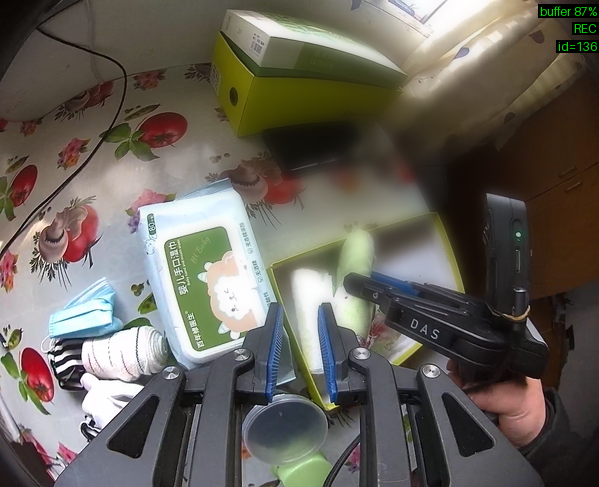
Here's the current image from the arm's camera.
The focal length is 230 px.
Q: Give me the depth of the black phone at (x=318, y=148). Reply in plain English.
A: 29.1 centimetres.
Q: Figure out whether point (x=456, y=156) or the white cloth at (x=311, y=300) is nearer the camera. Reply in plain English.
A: The white cloth at (x=311, y=300) is in front.
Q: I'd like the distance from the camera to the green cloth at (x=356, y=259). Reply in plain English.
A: Depth: 21.6 centimetres.
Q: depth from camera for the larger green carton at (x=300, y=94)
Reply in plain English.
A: Depth: 22.9 centimetres.
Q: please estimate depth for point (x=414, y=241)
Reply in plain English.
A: Maybe 31.6 centimetres.
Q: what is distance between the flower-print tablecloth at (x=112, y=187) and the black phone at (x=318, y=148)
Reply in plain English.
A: It comes to 26.6 centimetres.
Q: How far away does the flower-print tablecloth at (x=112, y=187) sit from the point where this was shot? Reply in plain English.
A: The camera is 18.9 centimetres from the flower-print tablecloth at (x=112, y=187).
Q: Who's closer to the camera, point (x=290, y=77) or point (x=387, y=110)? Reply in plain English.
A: Point (x=290, y=77), it seems.
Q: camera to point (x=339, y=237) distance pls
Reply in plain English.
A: Its depth is about 27.4 centimetres.
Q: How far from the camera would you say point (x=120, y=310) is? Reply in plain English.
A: About 16.7 centimetres from the camera.
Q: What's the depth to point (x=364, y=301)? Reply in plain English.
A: It's 19.2 centimetres away.
